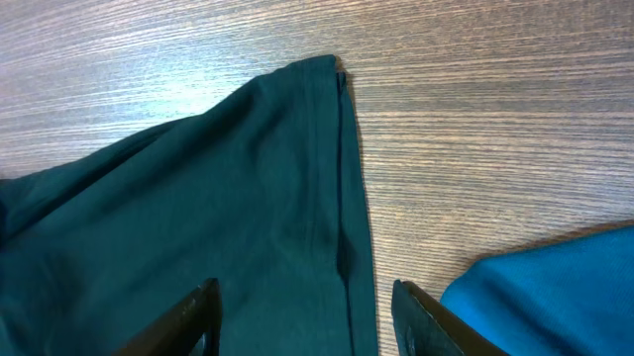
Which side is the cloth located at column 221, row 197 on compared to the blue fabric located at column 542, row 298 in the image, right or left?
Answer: left
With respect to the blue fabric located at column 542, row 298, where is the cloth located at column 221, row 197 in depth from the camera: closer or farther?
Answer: farther
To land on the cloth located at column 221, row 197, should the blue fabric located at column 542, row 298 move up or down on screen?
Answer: up
